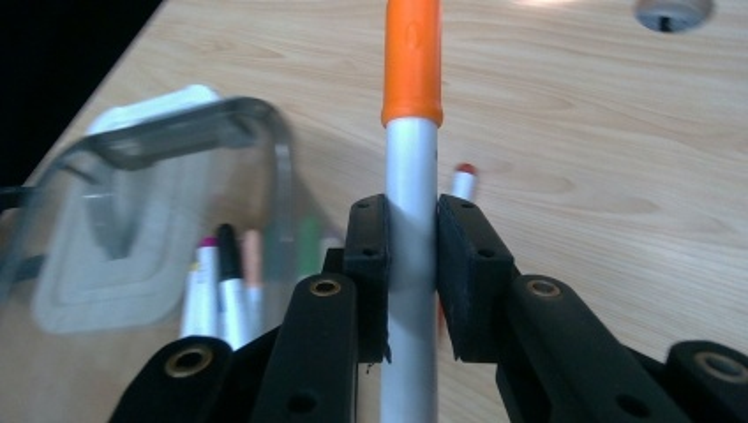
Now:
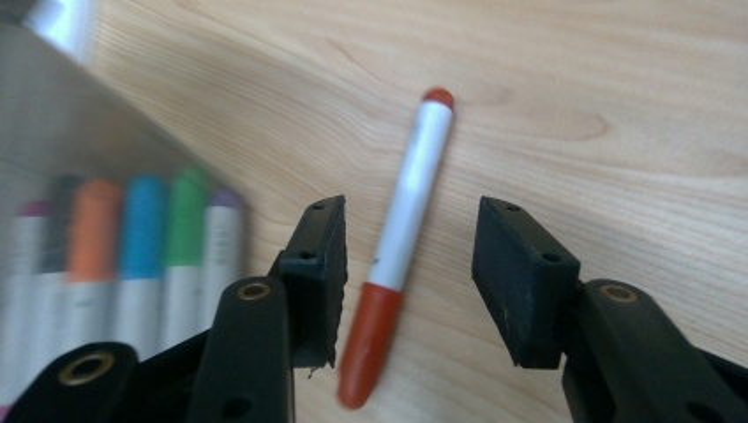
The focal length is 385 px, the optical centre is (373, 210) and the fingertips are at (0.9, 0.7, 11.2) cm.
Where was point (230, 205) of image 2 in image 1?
[335, 237]
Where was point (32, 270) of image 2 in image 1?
[212, 280]
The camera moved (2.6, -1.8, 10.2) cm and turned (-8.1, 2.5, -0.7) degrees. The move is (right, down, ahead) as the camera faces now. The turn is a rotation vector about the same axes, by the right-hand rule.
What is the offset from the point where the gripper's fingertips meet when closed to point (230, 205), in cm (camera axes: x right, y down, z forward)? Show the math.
Same point in image 1: (335, 237)
Lens distortion: small
With the camera's turn undone = (335, 237) rotated by (8.1, -2.5, 0.7) degrees = (318, 182)
Parallax in x = 318 - 230 = 88 px
Pixels from centre = 318 - 373 = -55 px
Depth = (focal length * move right - pixels from centre * move ahead) / parallax = (385 * 2.6 - (-55) * 10.2) / 88 = (1001 - (-561)) / 88 = 1562 / 88 = 17.8 cm
Right of the camera = (x - centre x) * depth / focal length = (230 - 373) * 17.8 / 385 = -6.6 cm
Down from the camera = (y - centre y) * depth / focal length = (205 - 210) * 17.8 / 385 = -0.2 cm
From the fingertips = (right, down, depth) - fingertips = (-6.6, -0.2, 17.8) - (0.9, 0.7, 11.2) = (-7.5, -0.9, 6.6) cm
Would closing now pinch that exact spot? no
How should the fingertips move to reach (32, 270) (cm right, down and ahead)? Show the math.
Same point in image 1: (212, 280)
Lens distortion: small
With the camera's turn undone = (212, 280) rotated by (8.1, -2.5, 0.7) degrees = (194, 224)
Parallax in x = 194 - 32 = 162 px
Pixels from centre = 194 - 373 = -179 px
Depth = (focal length * move right - pixels from centre * move ahead) / parallax = (385 * 2.6 - (-179) * 10.2) / 162 = (1001 - (-1825.8)) / 162 = 2826.8 / 162 = 17.4 cm
Right of the camera ≈ -15.6 cm
Down from the camera ≈ 2.7 cm
From the fingertips = (right, down, depth) - fingertips = (-15.6, 2.7, 17.4) - (0.9, 0.7, 11.2) = (-16.5, 2.0, 6.2) cm
Would closing now pinch that exact spot? no
